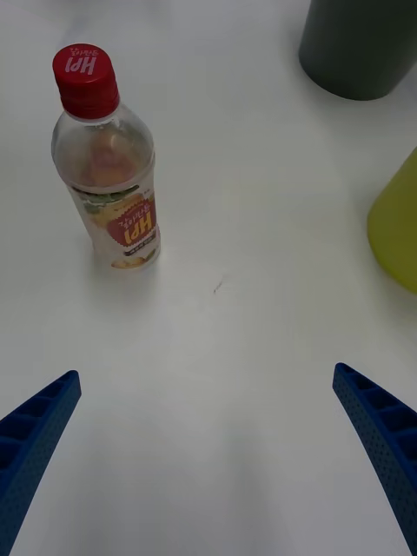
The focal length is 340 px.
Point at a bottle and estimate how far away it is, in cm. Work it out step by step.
Pixel: (107, 165)
Opposite edges: (61, 177), (151, 134)
Size in the image = √((151 − 61)² + (177 − 134)²) = 100 px
Real size ≈ 6.4 cm
Distance from the camera = focal length × real size ÷ size in the image = 340 × 6.4 ÷ 100 = 21.8 cm
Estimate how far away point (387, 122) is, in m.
0.469
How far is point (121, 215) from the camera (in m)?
0.249
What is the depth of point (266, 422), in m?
0.310
